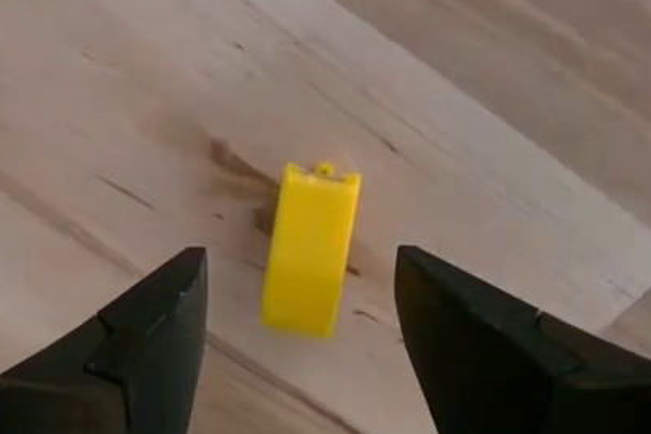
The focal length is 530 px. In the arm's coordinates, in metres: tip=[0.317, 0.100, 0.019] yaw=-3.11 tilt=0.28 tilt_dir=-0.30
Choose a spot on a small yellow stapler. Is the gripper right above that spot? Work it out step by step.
Small yellow stapler: at (309, 248)
Spot straight below the gripper: (315, 249)
Gap right in the picture ≈ -0.002 m
Gap up in the picture ≈ 0.000 m
Picture right, in the arm's axes = (cos(yaw), sin(yaw)) = (cos(-3.11), sin(-3.11)) = (-1.000, -0.032)
Picture up, in the arm's axes = (-sin(yaw), cos(yaw)) = (0.032, -1.000)
Move = gap right × picture right + gap up × picture up = -0.002 × (-1.000, -0.032) + 0.000 × (0.032, -1.000) = (0.002, 0.000) m
New position = tip + move = (0.317, 0.100) + (0.002, 0.000) = (0.319, 0.100) m
Distance to move = √(0.002² + 0.000²) = 0.002 m
Lined up (within 0.02 m)? 0.002 < 0.02, so yes
